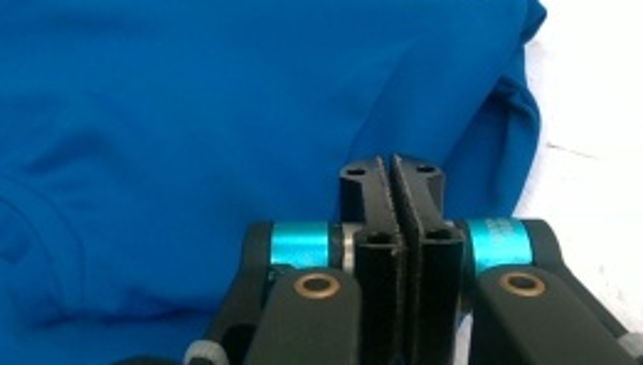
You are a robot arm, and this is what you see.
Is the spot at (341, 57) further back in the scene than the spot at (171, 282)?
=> yep
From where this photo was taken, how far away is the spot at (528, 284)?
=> around 7.5 centimeters
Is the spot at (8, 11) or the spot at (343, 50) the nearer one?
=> the spot at (343, 50)
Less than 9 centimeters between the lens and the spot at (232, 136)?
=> nope
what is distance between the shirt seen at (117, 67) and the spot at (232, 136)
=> around 6.7 centimeters
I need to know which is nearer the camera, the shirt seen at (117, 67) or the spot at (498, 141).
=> the spot at (498, 141)
